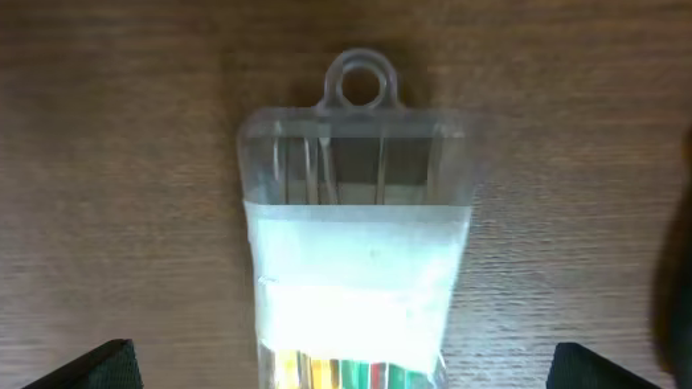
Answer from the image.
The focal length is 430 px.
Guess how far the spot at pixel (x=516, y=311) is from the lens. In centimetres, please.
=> 17 cm.
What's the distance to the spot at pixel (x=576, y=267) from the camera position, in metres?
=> Somewhere near 0.17 m.
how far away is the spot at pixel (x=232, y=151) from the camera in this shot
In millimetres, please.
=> Estimated at 155 mm.
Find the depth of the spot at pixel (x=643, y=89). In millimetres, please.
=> The depth is 155 mm.
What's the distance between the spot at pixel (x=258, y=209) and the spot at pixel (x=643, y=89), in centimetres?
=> It's about 14 cm.
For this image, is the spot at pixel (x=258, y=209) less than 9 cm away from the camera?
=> no
